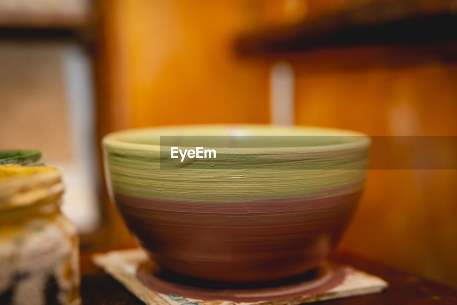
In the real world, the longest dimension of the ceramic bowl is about 119 millimetres.
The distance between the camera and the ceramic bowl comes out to 320 millimetres.
